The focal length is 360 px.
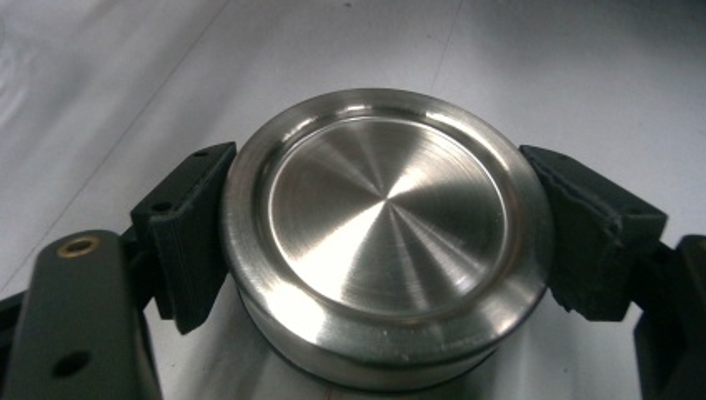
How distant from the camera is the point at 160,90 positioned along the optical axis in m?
0.131

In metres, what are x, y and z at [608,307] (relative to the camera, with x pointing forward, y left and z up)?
(0.075, -0.053, -0.022)

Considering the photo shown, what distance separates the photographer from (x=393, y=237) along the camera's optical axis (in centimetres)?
7.5

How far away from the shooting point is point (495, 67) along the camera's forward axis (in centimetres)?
14.1

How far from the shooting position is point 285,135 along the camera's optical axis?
0.085 meters

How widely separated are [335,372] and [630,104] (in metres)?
0.143

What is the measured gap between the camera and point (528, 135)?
0.415ft

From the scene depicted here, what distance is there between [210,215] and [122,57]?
9.7 cm

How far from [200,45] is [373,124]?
3.70 inches

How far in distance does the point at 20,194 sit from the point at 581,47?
210mm

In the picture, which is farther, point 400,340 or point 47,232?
point 47,232

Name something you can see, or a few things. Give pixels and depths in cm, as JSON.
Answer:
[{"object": "round steel lid", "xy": [383, 250], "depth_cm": 7.4}]

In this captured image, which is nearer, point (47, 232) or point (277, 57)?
point (47, 232)

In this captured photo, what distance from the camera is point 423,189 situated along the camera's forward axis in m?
0.080

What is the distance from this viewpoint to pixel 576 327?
9.8 centimetres

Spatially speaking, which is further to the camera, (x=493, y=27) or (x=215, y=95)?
(x=493, y=27)

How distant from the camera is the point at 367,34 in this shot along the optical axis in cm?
14.7

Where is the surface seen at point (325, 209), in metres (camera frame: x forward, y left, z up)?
(0.078, 0.006, -0.002)
